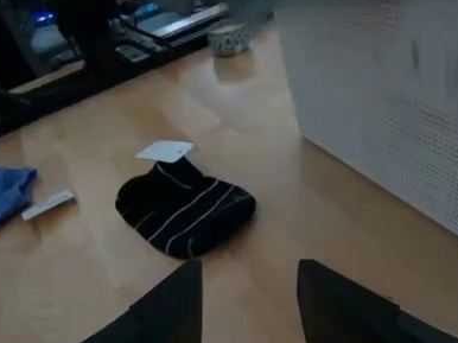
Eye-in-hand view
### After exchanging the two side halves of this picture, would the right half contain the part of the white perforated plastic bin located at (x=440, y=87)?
no

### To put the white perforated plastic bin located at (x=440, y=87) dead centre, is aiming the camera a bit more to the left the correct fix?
no

